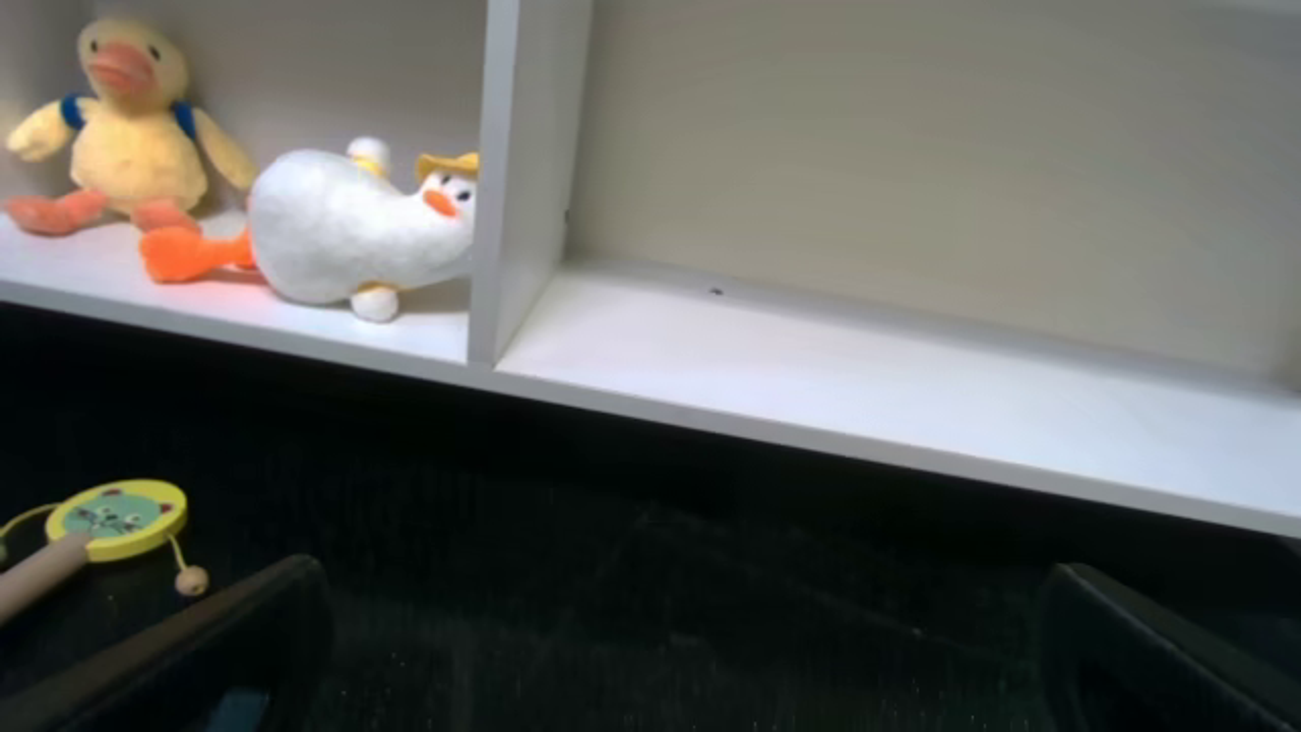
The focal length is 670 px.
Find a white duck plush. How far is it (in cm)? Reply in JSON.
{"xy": [377, 228], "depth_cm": 31.4}
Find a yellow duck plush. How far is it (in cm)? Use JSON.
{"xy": [122, 123], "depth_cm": 37.5}
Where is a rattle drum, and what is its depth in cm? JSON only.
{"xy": [102, 527], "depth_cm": 28.8}
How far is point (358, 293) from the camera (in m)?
0.331
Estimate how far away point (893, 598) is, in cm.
34.6
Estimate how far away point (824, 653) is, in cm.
30.7
